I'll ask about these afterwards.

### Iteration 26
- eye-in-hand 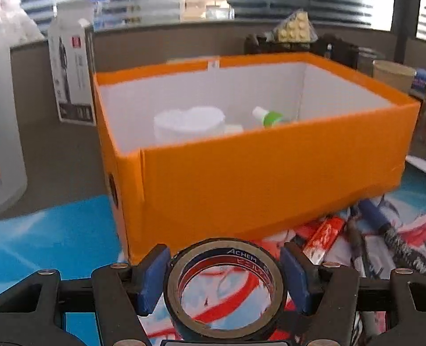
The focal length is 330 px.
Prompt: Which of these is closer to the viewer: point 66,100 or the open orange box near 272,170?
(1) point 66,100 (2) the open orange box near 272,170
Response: 2

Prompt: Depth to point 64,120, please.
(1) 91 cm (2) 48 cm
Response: 2

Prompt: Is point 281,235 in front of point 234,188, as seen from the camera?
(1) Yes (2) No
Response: 2

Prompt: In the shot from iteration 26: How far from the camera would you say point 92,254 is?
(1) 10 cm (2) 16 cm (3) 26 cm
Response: 3


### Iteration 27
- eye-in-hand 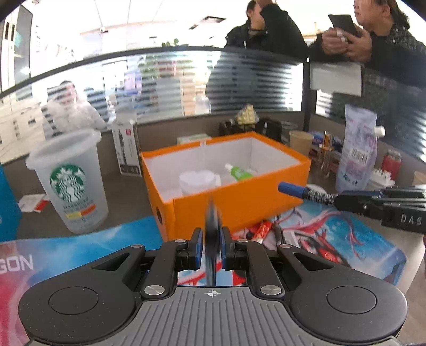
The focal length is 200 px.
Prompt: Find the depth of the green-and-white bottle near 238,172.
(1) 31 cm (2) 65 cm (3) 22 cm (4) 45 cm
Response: 4

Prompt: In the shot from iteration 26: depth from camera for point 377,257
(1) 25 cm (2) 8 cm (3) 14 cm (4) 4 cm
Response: 1

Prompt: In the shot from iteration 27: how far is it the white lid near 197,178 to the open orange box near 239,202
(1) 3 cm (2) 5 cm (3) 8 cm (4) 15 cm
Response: 3

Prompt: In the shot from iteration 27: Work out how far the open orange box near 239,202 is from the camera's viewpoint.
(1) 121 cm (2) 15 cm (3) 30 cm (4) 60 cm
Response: 3

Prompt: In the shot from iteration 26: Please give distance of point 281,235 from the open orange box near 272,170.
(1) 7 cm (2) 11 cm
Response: 1

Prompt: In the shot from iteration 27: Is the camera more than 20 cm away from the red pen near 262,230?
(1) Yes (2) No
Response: 1

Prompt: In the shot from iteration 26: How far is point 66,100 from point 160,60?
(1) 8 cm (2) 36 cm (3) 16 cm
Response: 3

